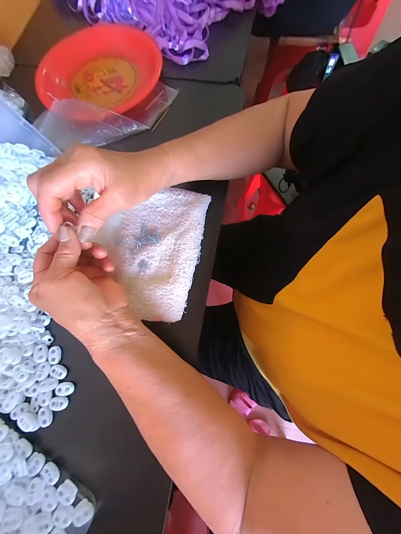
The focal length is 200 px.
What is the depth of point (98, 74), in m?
0.354
